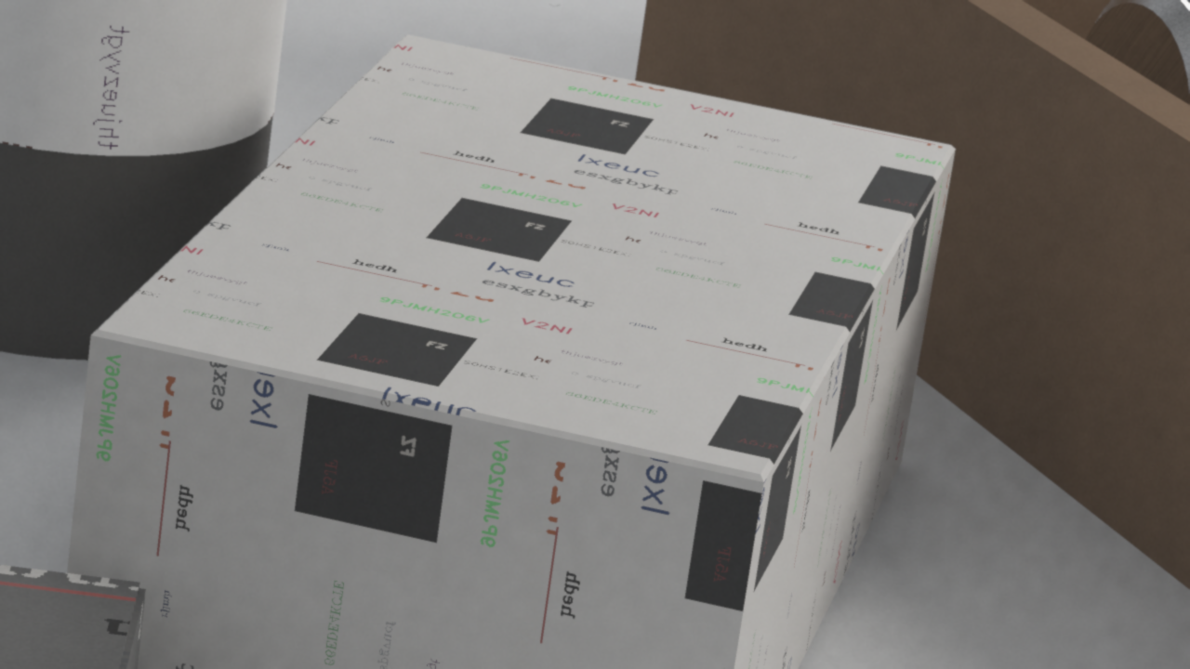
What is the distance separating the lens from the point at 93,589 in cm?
67.4

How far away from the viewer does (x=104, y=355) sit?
675 millimetres

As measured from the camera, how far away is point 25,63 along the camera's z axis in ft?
2.650

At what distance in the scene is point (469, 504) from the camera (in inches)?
26.32

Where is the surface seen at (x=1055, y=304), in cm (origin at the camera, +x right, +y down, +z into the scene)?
(8.5, -0.6, 83.3)

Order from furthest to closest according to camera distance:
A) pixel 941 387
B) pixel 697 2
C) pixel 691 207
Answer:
pixel 697 2, pixel 941 387, pixel 691 207

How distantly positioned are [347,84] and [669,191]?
0.243 metres

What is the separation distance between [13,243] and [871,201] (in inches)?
6.25

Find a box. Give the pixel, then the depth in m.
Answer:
(515,381), 0.678 m

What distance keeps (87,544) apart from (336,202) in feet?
0.275

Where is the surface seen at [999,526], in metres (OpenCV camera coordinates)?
(0.073, 0.034, 0.814)

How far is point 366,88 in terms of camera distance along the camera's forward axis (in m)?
0.797

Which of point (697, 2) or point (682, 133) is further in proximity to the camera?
point (697, 2)

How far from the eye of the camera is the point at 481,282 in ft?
2.346

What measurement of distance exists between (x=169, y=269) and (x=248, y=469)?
0.139ft

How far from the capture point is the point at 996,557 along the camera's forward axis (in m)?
0.801

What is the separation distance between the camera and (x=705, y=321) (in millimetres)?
712

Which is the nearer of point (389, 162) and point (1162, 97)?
point (389, 162)
